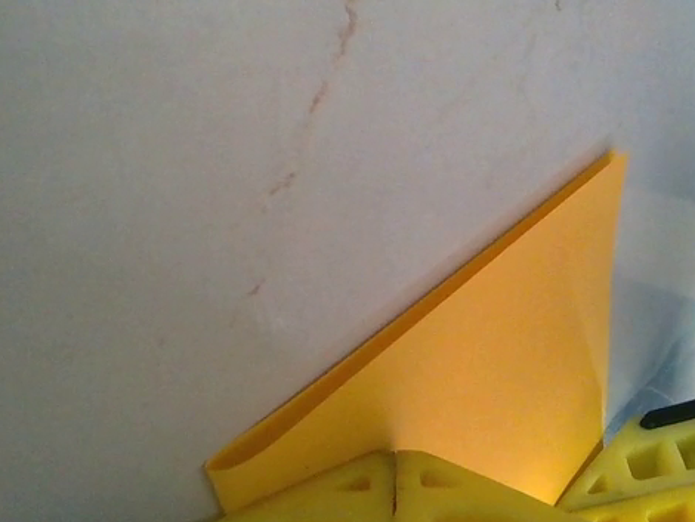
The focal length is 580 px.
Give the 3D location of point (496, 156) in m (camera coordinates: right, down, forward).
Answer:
(0.023, -0.016, 0.088)

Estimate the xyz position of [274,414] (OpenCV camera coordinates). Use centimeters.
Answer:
(-0.9, 1.9, 7.2)

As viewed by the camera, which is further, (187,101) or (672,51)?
(672,51)

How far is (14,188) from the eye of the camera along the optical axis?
0.047 m

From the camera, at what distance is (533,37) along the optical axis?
0.086 metres

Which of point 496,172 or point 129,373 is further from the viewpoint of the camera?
point 496,172

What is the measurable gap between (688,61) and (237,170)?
11.8 cm

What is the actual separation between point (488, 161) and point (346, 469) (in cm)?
5.0

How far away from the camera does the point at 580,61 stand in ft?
0.318

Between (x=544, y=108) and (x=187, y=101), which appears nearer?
(x=187, y=101)

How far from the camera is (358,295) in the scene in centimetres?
7.7

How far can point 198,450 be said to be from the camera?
2.61 inches

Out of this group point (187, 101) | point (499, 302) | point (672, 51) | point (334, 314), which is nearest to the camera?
point (187, 101)

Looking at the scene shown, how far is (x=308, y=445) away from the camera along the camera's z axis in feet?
0.254

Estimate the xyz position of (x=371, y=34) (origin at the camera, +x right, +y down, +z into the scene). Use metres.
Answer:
(0.003, -0.026, 0.066)

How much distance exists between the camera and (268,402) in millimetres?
71

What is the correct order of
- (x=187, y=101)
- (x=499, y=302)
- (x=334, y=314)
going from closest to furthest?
(x=187, y=101) < (x=334, y=314) < (x=499, y=302)

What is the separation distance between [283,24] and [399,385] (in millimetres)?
53

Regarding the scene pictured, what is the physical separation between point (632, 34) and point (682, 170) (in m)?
0.054

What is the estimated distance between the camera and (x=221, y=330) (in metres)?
0.064

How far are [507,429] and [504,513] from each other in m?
0.051

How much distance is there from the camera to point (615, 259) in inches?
5.17

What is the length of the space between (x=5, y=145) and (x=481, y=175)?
0.062 metres
